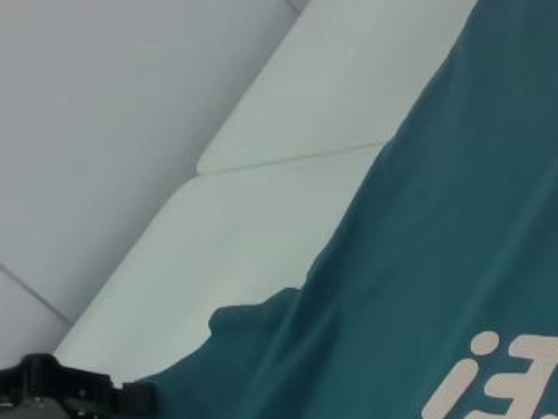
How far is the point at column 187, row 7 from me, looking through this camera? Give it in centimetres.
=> 95.2 centimetres
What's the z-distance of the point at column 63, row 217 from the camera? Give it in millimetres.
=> 900 millimetres
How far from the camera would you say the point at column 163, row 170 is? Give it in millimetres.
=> 949 millimetres
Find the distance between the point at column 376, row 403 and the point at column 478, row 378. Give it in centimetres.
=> 5.6 centimetres
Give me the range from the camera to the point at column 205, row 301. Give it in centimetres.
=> 70.0 centimetres
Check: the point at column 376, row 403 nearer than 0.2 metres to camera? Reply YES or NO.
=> NO
